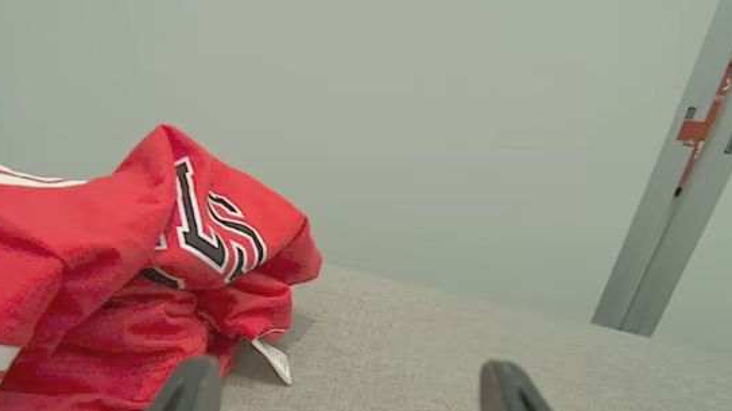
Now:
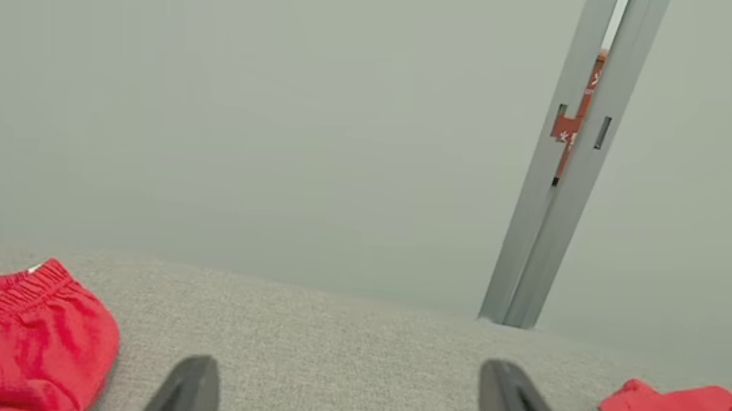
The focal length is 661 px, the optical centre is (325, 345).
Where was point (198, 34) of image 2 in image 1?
[323, 41]
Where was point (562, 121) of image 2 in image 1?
[691, 125]
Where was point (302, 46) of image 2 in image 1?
[423, 51]
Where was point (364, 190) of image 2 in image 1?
[478, 194]
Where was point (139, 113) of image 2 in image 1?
[263, 117]
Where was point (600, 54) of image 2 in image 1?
out of view
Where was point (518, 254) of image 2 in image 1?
[636, 261]
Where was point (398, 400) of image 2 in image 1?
hidden
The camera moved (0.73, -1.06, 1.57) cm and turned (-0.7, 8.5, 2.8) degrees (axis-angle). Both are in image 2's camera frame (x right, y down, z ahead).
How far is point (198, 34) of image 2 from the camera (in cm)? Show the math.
Match in image 1: (323, 41)
Lens distortion: small
Without the rotation = (323, 41) rotated by (0.7, -8.5, -2.8) degrees = (208, 30)
Parallax in x = 208 - 198 = 10 px
Pixels from centre = 208 - 325 = -117 px
Depth = (focal length * move right - pixels from centre * move ahead) / parallax = (661 * 0.73 - (-117) * 1.57) / 10 = (482.53 - (-183.69)) / 10 = 666.22 / 10 = 66.6 cm
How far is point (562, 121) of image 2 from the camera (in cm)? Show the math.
Match in image 1: (691, 125)
Lens distortion: small
Without the rotation = (691, 125) rotated by (0.7, -8.5, -2.8) degrees = (563, 116)
Parallax in y = 116 - 121 = -5 px, too small to triangulate
Estimated depth ~ 69.4 cm
